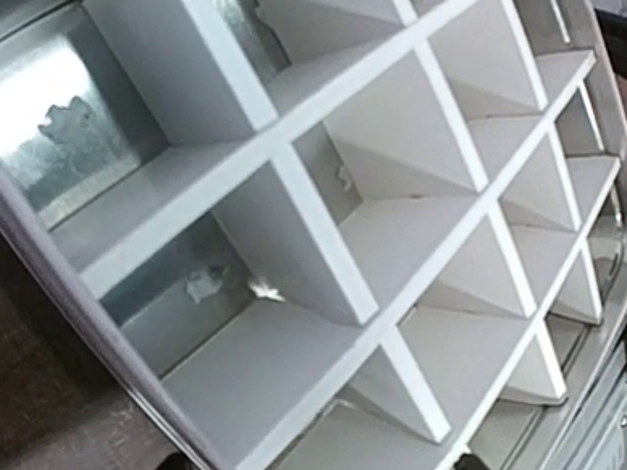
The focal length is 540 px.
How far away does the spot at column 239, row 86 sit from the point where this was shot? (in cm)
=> 8.9 cm.
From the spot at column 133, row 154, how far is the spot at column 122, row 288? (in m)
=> 0.032 m.
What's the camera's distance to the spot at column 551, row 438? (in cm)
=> 16.0 cm.
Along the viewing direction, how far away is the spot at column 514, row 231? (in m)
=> 0.174 m.
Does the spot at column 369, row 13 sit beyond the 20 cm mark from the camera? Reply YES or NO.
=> NO.
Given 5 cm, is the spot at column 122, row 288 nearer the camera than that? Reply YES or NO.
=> NO.
